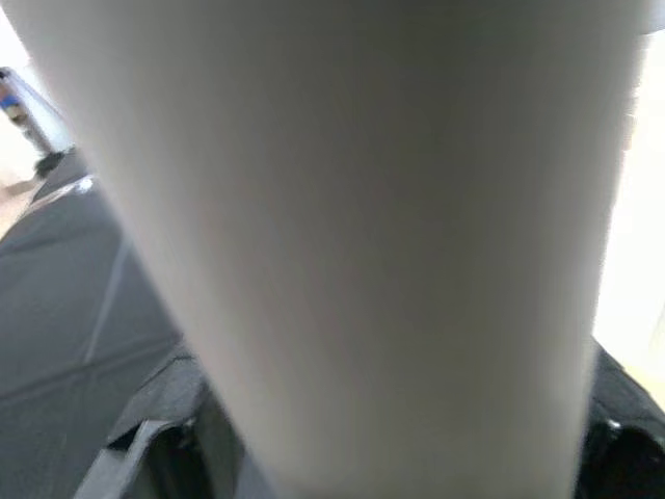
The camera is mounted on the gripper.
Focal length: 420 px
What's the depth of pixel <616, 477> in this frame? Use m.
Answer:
0.061
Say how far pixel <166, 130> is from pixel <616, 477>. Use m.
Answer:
0.075
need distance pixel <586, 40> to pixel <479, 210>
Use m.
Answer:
0.017
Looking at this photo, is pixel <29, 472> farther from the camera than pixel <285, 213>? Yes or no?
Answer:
yes
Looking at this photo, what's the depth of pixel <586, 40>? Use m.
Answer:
0.036
